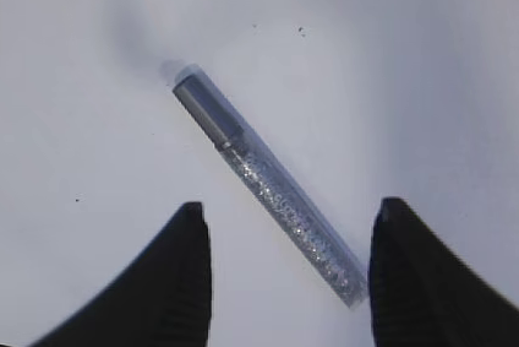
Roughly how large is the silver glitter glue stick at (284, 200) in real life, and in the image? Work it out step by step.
True span ≈ 12.8 cm
Endpoints: (182, 77), (364, 296)
Span in pixels = √((364 − 182)² + (296 − 77)²) = 285 px
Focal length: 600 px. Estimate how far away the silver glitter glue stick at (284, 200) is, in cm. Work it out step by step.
Distance = focal length × true span / span in pixels = 600 × 12.8 / 285 = 26.9 cm
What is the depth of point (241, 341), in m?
0.285
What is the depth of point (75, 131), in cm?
25.5
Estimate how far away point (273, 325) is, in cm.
28.4
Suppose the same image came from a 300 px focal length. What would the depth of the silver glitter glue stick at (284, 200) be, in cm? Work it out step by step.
Distance = focal length × true span / span in pixels = 300 × 12.8 / 285 = 13.5 cm
